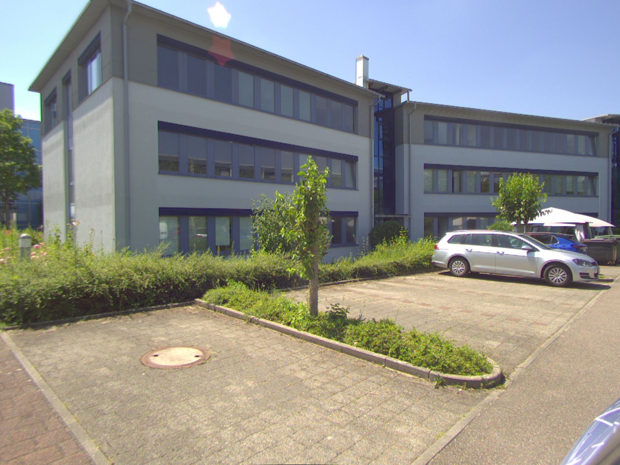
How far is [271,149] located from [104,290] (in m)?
13.7

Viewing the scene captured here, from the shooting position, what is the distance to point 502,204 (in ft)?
46.5

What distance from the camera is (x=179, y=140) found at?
1530 centimetres

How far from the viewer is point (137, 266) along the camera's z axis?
6719 mm

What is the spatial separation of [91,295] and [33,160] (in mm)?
35672

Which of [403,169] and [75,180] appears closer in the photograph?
[75,180]

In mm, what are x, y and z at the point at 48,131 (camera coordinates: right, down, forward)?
(-14875, -5513, 21375)

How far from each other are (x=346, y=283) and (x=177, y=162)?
9.13m

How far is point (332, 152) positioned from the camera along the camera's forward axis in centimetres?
2139

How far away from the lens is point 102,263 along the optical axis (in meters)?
6.47

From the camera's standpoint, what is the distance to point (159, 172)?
575 inches

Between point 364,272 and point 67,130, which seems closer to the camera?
point 364,272

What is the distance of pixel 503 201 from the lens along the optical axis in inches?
543

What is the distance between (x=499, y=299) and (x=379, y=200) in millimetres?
17804

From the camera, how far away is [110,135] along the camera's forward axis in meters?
13.6

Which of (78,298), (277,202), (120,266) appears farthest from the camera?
(120,266)

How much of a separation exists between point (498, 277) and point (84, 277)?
11.2 m

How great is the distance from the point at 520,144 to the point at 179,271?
2946cm

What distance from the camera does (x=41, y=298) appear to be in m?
5.37

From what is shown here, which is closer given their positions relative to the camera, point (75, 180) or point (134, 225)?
point (134, 225)

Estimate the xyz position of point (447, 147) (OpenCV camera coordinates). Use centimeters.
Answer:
(946, -569, 2676)

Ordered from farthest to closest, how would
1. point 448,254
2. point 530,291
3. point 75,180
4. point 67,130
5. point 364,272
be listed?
point 67,130 → point 75,180 → point 448,254 → point 364,272 → point 530,291

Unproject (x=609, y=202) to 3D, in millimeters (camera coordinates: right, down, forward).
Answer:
(24794, -2396, 32517)
